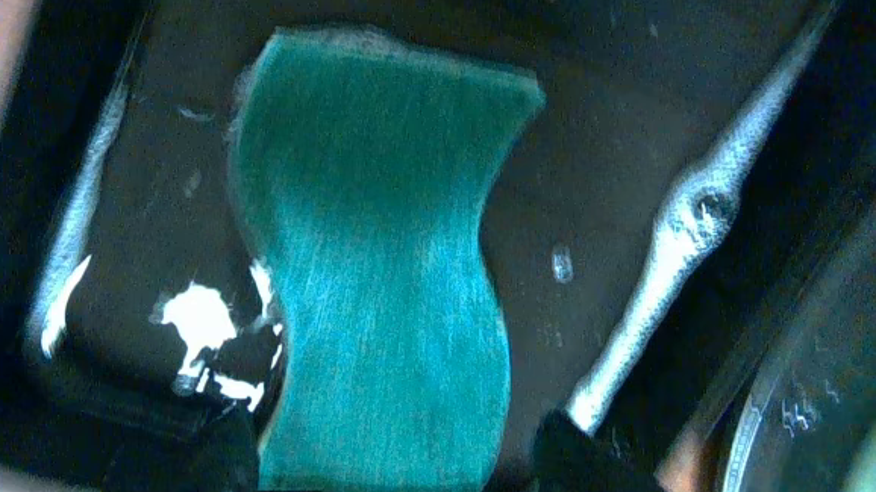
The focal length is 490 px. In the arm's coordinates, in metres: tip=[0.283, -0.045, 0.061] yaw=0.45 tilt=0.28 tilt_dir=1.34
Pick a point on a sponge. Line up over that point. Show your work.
Sponge: pixel (402, 412)
Going straight down, the gripper lands at: (363, 343)
Offset right in the image ≈ 0.011 m
Offset up in the image ≈ -0.021 m
Image right, in the arm's axes = (cos(yaw), sin(yaw)) = (cos(0.45), sin(0.45)) = (0.900, 0.435)
Image up, in the arm's axes = (-sin(yaw), cos(yaw)) = (-0.435, 0.900)
Move = offset right · image right + offset up · image up = 0.011 · (0.900, 0.435) + (-0.021) · (-0.435, 0.900) = (0.019, -0.014) m
New position = tip + move = (0.283, -0.045) + (0.019, -0.014) = (0.302, -0.059) m
Distance to move = √(0.019² + (-0.014)²) = 0.024 m
Lined up before moving (within 0.02 m)? 0.024 ≥ 0.02, so no
